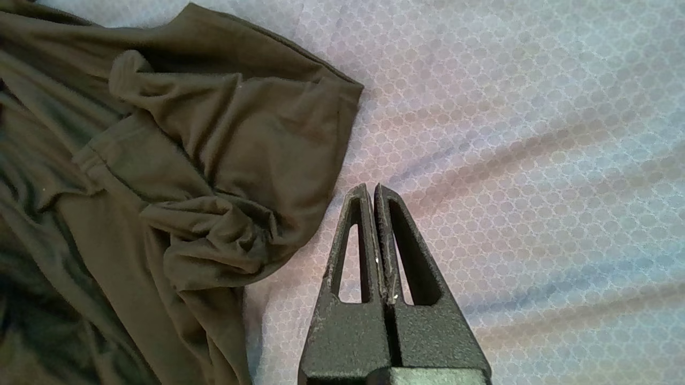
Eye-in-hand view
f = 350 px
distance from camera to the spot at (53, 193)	31.9 centimetres
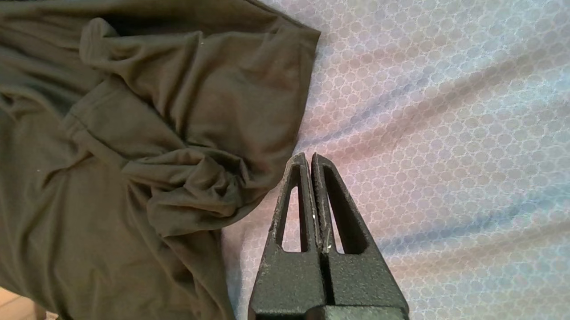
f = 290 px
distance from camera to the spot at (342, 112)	20.4 centimetres
